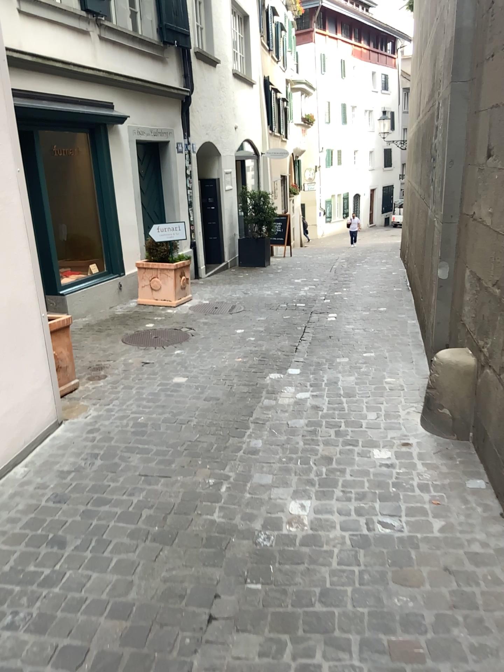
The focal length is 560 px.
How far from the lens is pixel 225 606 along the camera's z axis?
2004 millimetres

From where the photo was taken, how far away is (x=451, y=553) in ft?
7.23

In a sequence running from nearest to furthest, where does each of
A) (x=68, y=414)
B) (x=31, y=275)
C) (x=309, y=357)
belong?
(x=31, y=275) → (x=68, y=414) → (x=309, y=357)

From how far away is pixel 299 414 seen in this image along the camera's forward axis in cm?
364

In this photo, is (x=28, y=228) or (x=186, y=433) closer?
(x=28, y=228)

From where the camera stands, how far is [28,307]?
310 cm

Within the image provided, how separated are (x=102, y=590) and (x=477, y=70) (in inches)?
131

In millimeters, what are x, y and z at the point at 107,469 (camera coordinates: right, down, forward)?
(-764, 753, 2979)

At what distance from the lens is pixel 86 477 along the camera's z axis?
2900 mm

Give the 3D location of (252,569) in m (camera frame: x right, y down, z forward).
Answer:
(0.00, 0.95, 2.19)

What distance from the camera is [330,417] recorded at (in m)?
3.57

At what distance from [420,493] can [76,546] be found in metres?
1.57

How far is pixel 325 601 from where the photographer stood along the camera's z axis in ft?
6.58

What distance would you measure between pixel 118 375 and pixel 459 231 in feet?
8.94

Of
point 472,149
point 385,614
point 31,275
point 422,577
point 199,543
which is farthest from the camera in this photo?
point 472,149

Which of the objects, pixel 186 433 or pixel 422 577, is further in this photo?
pixel 186 433

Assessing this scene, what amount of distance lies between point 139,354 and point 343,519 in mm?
2936

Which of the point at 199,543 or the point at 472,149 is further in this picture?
the point at 472,149

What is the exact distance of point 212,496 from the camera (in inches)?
107

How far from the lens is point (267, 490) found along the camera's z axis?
276 centimetres

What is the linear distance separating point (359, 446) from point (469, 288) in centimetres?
123

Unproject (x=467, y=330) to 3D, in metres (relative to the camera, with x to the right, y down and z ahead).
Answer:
(1.36, 0.01, 3.52)

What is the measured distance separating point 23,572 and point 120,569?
1.24ft
